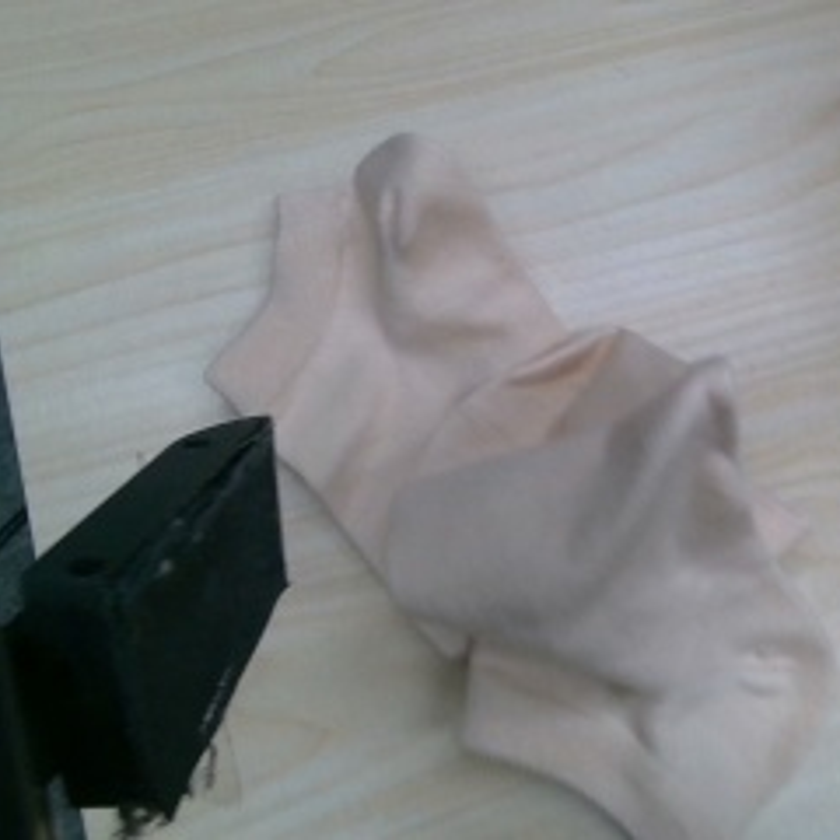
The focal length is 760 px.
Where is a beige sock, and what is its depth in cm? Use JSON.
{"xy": [691, 687], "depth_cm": 19.8}
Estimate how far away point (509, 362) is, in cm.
21.4
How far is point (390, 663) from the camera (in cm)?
19.4
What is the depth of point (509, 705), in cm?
19.4
